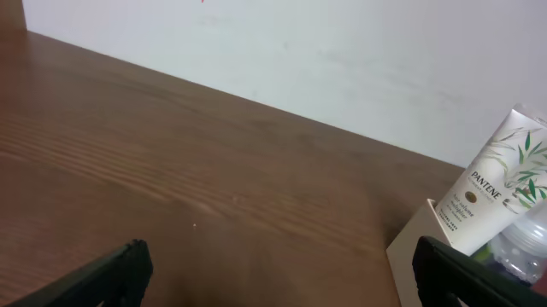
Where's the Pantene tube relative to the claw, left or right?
Right.
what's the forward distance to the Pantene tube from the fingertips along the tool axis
About 13.3 centimetres.
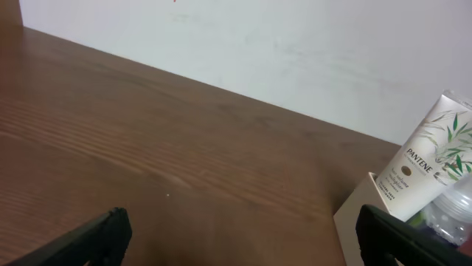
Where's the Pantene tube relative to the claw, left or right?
Right.
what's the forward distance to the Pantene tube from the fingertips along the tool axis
About 13.3 centimetres.
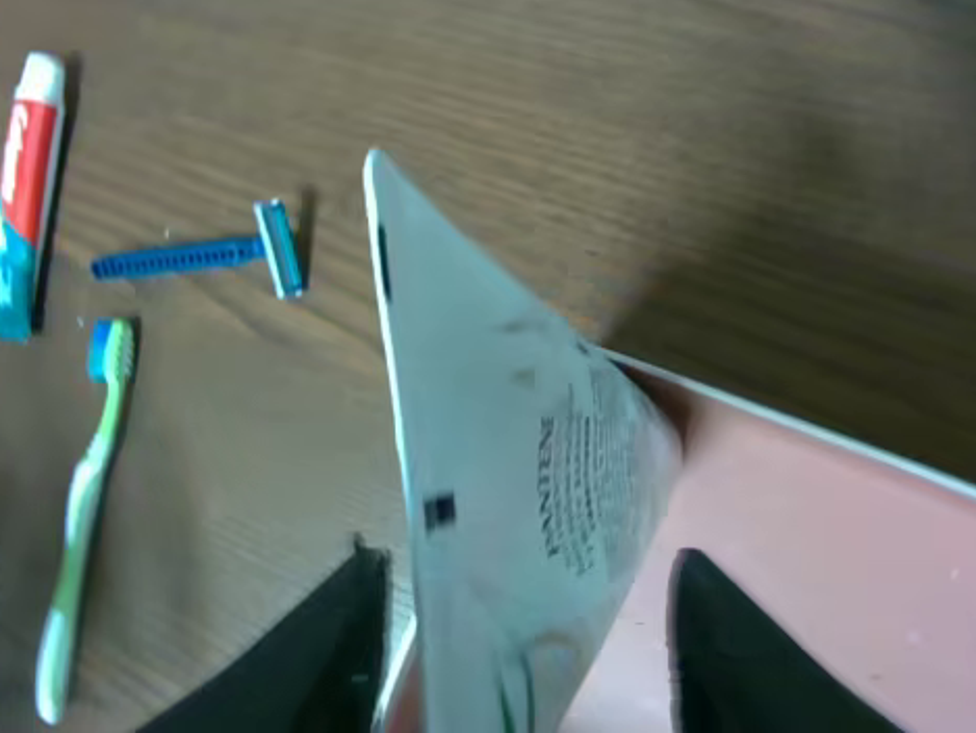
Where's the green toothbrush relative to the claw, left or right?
Left.
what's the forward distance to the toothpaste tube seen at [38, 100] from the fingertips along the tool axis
About 28.7 centimetres.
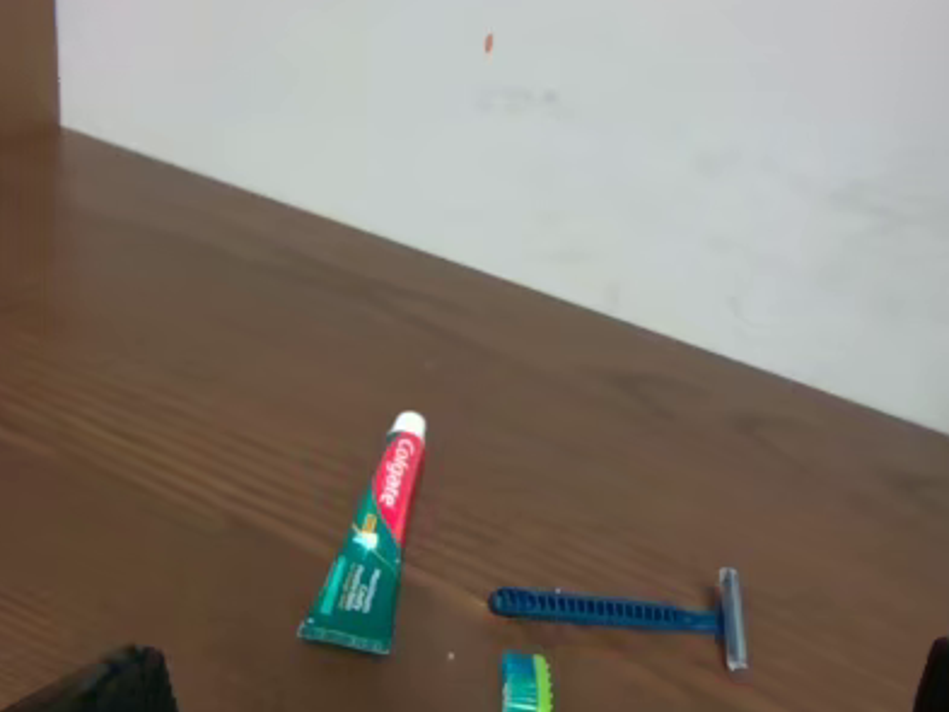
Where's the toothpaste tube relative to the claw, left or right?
Left.
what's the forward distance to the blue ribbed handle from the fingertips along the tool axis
About 19.3 centimetres.
